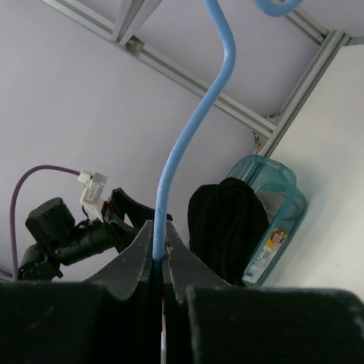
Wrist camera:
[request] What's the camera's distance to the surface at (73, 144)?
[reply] 743 mm.
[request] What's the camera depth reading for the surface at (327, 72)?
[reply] 760 mm.
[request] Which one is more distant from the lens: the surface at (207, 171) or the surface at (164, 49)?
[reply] The surface at (207, 171).
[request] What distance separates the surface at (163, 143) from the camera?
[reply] 800 mm.
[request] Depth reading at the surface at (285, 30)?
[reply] 781 mm.
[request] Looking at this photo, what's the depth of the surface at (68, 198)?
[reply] 786 mm.
